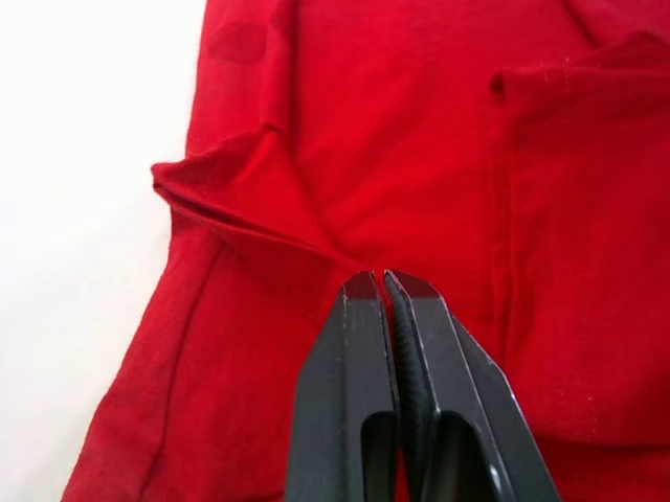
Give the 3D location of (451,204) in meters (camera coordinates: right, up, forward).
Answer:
(0.038, 0.015, 0.133)

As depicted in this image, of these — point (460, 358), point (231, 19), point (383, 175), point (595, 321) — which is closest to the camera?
point (460, 358)

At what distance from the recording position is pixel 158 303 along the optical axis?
0.432 ft

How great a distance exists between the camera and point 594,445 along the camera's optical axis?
88 millimetres

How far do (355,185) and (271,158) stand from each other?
0.108 feet

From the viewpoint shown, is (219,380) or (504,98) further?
(504,98)

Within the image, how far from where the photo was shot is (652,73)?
144 millimetres

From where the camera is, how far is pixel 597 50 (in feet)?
0.502

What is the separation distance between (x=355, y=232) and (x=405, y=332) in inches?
2.42

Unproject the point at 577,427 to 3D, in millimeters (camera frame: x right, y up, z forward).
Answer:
(53, -39, 88)

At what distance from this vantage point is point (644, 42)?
5.98 inches

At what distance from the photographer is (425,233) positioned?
0.126 metres

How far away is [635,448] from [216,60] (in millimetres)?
217

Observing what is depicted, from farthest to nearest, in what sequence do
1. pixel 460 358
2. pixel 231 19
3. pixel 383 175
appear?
1. pixel 231 19
2. pixel 383 175
3. pixel 460 358

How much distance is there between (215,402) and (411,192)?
8.8cm

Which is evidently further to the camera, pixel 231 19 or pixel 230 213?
pixel 231 19

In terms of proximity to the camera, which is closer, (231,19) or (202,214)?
(202,214)

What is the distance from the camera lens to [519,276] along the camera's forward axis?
0.112 metres

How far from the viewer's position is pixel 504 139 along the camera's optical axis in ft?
0.471

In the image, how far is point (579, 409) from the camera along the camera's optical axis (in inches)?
3.55

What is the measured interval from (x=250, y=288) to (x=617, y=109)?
0.139 meters

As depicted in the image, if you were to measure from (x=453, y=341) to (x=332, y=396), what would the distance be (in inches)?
0.88

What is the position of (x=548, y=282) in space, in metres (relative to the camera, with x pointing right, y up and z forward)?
(0.058, -0.009, 0.111)
